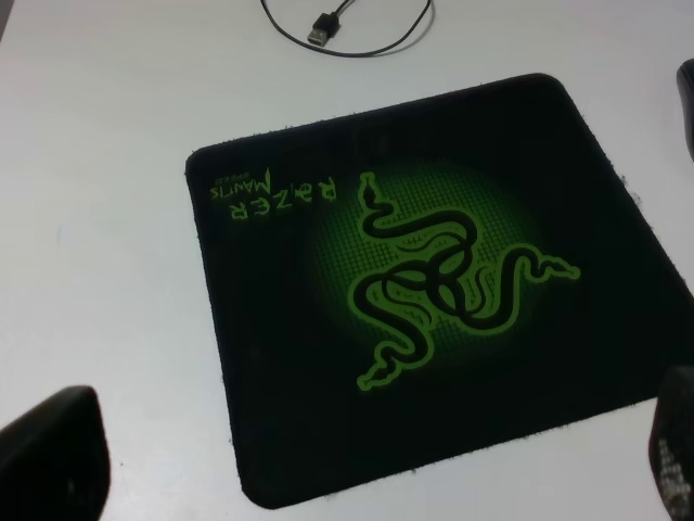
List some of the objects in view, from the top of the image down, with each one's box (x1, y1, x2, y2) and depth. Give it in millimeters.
1. black USB cable: [260, 0, 433, 58], 514 mm
2. black green mouse pad: [187, 75, 694, 508], 399 mm

